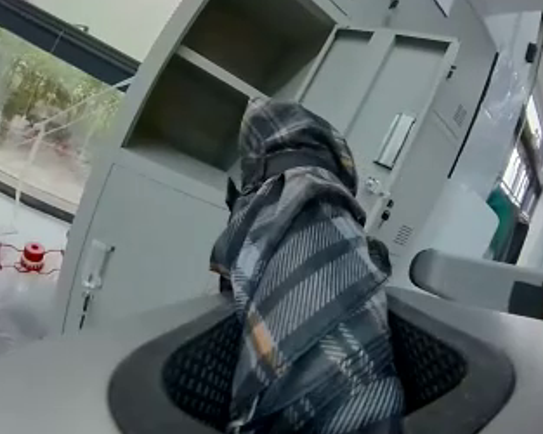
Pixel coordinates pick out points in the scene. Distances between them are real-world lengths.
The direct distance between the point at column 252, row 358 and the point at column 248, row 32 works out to 919 mm.
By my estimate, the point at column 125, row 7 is 848 mm from the camera.
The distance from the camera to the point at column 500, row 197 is 1807 mm.
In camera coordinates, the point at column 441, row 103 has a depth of 645 mm.
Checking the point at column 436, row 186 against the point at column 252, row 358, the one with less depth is the point at column 252, row 358.
